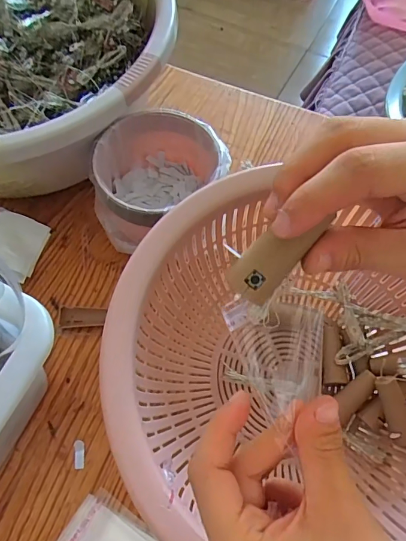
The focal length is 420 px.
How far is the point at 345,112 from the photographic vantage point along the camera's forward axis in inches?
25.39

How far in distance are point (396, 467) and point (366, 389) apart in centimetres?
6.0

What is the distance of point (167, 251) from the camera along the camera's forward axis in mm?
297

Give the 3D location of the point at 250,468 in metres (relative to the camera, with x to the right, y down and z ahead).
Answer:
(0.020, 0.086, 0.181)

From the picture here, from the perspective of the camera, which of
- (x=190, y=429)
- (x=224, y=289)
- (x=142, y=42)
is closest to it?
(x=190, y=429)

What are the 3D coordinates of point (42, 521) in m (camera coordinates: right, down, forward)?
(-0.123, 0.194, 0.323)

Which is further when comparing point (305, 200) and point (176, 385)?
point (176, 385)

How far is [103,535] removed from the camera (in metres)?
0.315

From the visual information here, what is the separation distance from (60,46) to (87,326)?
26.6 centimetres

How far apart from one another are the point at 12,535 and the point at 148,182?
33.5 centimetres

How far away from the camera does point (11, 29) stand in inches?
14.48

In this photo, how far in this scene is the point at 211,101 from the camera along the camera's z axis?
51.9 cm

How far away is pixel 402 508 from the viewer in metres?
0.296

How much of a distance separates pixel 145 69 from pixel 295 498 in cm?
33.3

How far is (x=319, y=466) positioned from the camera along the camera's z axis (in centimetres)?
17.1

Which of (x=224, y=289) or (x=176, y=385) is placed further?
(x=224, y=289)

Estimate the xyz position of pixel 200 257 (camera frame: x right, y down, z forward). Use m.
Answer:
(-0.002, -0.011, 0.343)

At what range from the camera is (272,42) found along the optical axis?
1354 mm

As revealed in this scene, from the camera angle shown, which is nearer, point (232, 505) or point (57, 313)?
point (232, 505)

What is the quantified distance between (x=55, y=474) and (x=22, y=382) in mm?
125

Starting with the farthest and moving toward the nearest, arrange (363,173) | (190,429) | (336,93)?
(336,93) → (190,429) → (363,173)

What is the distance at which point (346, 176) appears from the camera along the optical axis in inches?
5.76

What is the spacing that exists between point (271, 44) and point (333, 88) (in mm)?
784
